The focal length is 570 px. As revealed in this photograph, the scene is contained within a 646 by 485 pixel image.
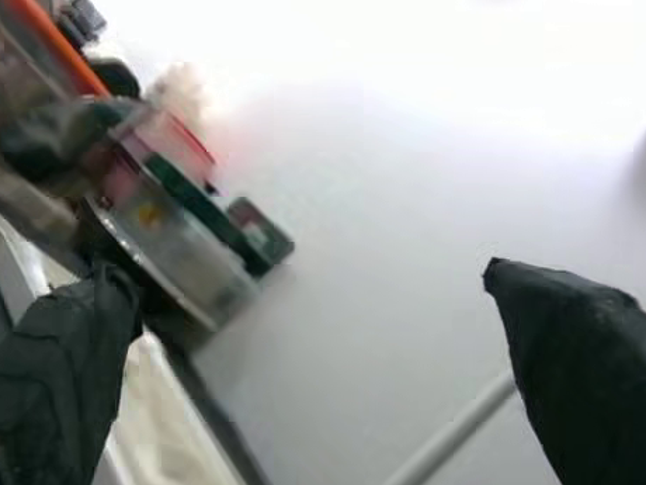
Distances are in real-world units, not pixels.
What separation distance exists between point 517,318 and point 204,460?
730mm

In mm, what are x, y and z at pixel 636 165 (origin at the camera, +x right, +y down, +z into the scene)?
(652, -162, 1243)

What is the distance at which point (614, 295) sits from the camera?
0.284 ft

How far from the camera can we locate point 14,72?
1.186 m

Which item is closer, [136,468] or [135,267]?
[136,468]

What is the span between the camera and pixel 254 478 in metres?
1.006

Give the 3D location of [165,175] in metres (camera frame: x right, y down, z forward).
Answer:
(-0.354, -0.149, 1.255)

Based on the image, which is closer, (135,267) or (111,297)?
(111,297)

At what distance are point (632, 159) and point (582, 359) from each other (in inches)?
52.47

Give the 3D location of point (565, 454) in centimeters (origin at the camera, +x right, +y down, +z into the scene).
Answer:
(3.5, 3.1, 8.8)

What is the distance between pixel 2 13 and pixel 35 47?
3.60 inches

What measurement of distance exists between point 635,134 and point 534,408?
1.375 meters

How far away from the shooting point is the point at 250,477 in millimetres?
993

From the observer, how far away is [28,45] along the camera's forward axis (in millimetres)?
1180

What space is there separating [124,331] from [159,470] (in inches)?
22.27

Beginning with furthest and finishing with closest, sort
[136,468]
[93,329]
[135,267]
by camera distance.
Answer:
[135,267] > [136,468] > [93,329]

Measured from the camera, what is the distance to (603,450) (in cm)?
8.0

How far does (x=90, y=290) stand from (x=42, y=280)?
2.163 feet

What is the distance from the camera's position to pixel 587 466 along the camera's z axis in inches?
3.26

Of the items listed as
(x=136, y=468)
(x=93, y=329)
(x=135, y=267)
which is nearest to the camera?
(x=93, y=329)

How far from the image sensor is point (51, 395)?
7.0 cm

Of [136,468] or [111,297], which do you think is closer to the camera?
[111,297]

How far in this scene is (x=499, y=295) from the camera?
111 mm
